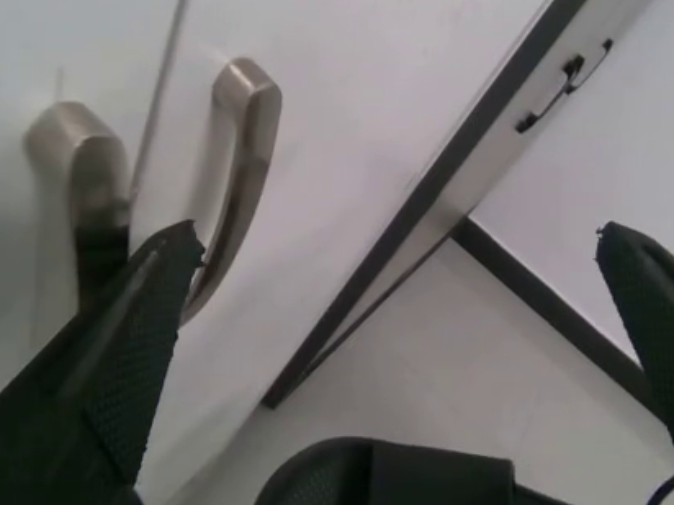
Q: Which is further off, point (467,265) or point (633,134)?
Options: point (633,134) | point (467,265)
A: point (467,265)
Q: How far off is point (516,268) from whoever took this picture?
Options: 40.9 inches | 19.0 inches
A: 40.9 inches
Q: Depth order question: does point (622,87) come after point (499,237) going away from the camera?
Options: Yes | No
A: No
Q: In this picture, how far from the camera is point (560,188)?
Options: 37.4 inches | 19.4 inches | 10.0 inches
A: 37.4 inches
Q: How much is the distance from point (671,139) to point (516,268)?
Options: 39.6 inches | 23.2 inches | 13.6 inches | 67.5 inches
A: 13.6 inches
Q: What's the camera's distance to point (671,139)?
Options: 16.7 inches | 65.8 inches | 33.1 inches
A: 33.1 inches
